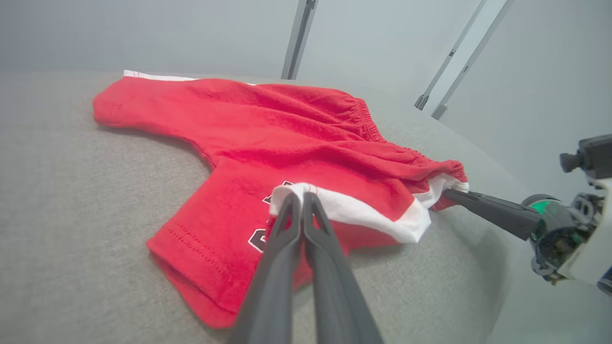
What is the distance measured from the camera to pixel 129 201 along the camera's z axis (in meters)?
0.155

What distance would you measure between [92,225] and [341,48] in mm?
928

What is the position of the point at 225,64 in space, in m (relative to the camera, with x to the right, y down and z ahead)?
(-0.231, -0.337, 0.659)

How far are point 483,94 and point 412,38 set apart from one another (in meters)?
0.486

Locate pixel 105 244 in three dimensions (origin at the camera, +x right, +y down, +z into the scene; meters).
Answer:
(-0.117, 0.036, 0.132)

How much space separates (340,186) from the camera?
210 mm

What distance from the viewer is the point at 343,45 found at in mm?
855

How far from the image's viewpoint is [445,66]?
1.283 meters

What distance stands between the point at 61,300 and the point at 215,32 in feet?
2.183

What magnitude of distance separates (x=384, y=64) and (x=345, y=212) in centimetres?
110.2

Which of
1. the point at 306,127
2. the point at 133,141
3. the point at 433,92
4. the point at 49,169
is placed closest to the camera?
the point at 49,169

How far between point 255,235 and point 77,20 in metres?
0.611

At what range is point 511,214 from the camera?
214mm

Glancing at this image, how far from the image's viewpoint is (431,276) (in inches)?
8.20

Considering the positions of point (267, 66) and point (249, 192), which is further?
point (267, 66)

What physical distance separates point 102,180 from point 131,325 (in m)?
0.103

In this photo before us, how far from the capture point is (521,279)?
26.2 cm

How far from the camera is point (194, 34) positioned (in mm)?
566

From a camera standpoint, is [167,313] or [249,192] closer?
[167,313]

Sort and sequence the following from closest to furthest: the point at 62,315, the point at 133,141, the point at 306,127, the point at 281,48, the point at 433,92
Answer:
the point at 62,315 < the point at 133,141 < the point at 306,127 < the point at 281,48 < the point at 433,92

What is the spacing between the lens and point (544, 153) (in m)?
0.992

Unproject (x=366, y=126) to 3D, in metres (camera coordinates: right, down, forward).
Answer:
(0.076, -0.072, 0.297)

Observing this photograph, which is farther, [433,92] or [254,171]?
[433,92]
